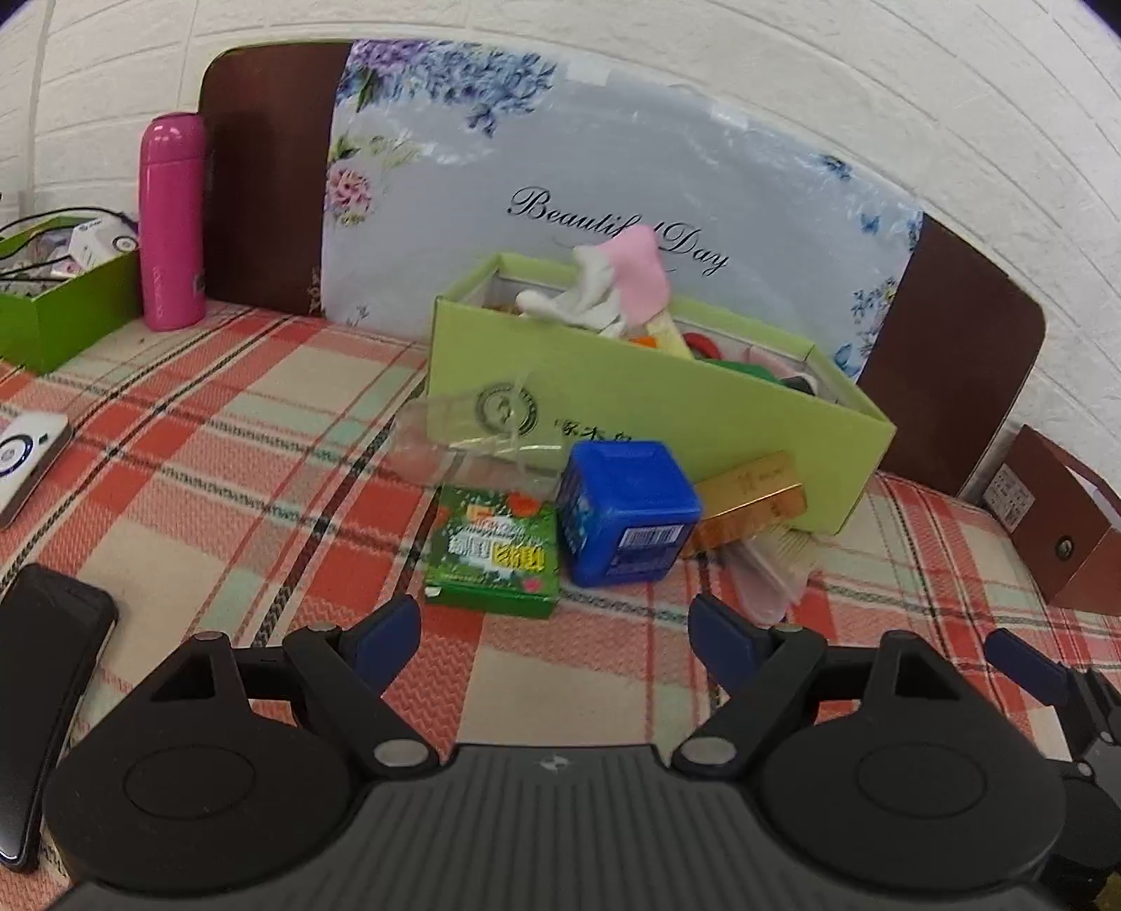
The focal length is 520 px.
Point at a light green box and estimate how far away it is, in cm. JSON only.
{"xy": [718, 419], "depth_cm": 27.4}
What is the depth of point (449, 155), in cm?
33.6
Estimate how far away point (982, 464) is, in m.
0.447
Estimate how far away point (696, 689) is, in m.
0.224
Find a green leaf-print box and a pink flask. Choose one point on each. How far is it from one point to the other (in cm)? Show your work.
Green leaf-print box: at (492, 558), depth ≈ 23.6 cm
Pink flask: at (173, 146), depth ≈ 27.5 cm
Difference in the image plane ≈ 41.6 cm
Depth difference = 27.5 − 23.6 = 3.9 cm
Straight-line distance = √(difference in the image plane² + depth difference²) = √(41.6² + 3.9²) = 41.8 cm
